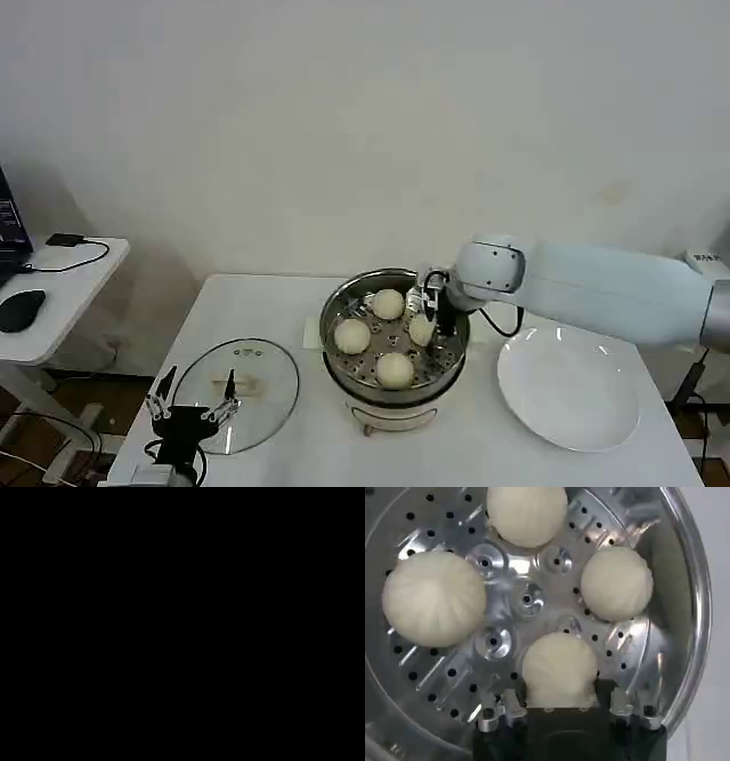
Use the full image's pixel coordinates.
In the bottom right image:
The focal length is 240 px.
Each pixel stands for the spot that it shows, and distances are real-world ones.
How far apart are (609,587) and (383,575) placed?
194 mm

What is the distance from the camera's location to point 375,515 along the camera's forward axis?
0.195m

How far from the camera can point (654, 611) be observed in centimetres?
24.3

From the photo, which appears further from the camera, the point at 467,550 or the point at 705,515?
the point at 705,515

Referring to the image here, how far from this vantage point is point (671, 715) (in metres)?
0.186

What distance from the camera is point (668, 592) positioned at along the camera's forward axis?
0.754 ft

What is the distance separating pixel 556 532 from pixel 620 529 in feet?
0.258

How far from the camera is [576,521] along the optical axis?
0.839ft

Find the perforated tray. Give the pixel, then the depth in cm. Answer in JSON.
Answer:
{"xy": [525, 598], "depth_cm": 23.2}

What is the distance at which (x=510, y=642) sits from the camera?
223 mm

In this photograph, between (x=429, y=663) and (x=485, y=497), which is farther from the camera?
(x=485, y=497)

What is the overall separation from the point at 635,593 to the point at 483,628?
0.143 m

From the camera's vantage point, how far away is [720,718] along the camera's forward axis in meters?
0.371

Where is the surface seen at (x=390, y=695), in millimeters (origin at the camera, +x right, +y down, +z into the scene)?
(-121, 55, 185)

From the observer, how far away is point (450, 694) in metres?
0.202

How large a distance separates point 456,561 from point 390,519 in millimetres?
82

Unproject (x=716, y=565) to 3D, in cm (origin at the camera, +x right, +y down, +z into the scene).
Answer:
(27.5, -9.4, 38.8)

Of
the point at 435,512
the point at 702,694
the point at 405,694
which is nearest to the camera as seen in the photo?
the point at 405,694
